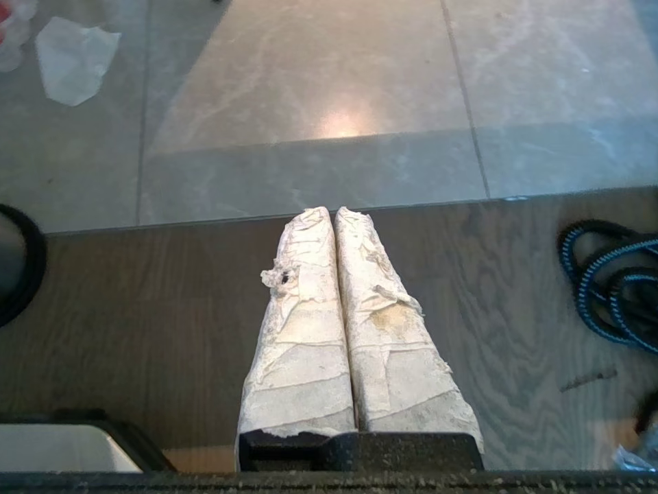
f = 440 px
Operator: Distance, the surface at (18, 443) to the surface at (114, 357), in cm?
Robot: approx 27.4 centimeters
Operator: depth from camera for the surface at (431, 309)
In cm, please.
Robot: Around 71.6 centimeters.
Operator: Could you estimate how far the surface at (114, 357) is from the camera, in cm?
Robot: I'd estimate 68.1 centimeters.
